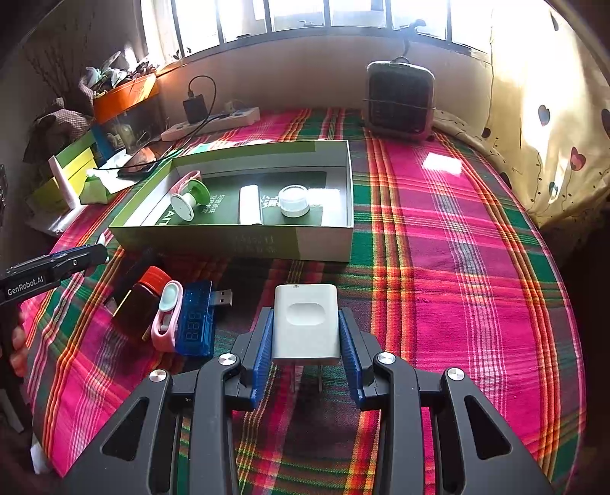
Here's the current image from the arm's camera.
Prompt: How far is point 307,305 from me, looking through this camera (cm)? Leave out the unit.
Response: 11.4

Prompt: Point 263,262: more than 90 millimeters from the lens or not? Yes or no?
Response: Yes.

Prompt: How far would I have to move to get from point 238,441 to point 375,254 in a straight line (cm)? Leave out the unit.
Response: 16.1

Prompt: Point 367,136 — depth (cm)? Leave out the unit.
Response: 34.4

